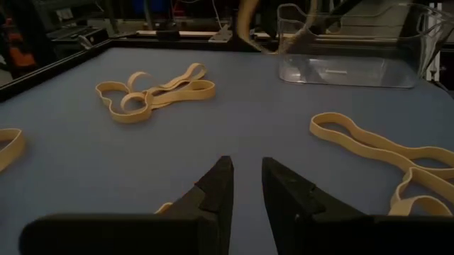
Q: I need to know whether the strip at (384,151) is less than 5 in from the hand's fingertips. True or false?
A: False.
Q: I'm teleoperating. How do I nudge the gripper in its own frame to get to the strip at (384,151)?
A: Right by 6.2 in, then down by 2.0 in, then forward by 5.0 in.
